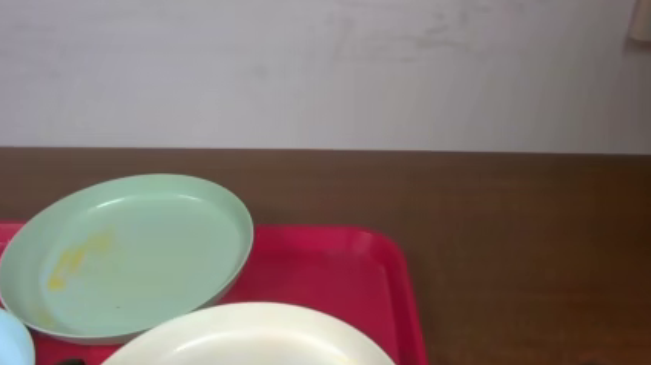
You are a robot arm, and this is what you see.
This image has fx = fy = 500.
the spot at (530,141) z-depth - 63.7 centimetres
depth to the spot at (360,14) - 56.7 centimetres
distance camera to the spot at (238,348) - 31.6 centimetres
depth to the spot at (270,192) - 53.1 centimetres
